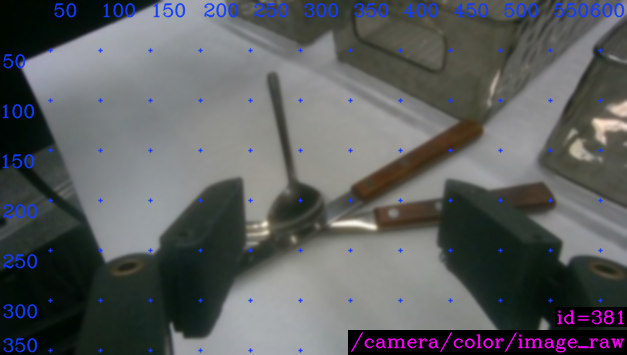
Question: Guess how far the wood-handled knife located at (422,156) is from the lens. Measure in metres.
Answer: 0.205

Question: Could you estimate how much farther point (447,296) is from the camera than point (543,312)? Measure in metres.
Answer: 0.095

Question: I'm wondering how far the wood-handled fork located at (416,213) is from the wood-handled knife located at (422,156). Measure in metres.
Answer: 0.043

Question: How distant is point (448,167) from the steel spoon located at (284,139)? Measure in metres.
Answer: 0.120

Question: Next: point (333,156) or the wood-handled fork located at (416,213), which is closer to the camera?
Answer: wood-handled fork located at (416,213)

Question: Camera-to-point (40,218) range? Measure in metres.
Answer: 1.082

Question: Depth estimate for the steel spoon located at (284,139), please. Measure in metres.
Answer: 0.250

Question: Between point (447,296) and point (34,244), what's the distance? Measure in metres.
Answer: 1.296

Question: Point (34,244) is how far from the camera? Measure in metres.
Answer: 1.020

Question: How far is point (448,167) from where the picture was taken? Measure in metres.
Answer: 0.209

